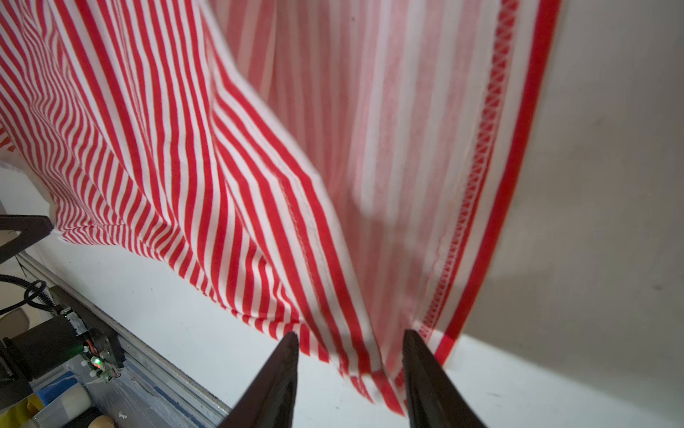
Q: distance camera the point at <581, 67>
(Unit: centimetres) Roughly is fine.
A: 6 cm.
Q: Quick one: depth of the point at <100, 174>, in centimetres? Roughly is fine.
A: 18 cm.
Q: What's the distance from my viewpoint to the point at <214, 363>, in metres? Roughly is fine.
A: 0.22 m.
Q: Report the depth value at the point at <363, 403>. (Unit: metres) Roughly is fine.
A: 0.14 m.
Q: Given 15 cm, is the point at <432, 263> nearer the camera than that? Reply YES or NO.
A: YES.
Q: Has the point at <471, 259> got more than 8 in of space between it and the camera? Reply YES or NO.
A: NO.
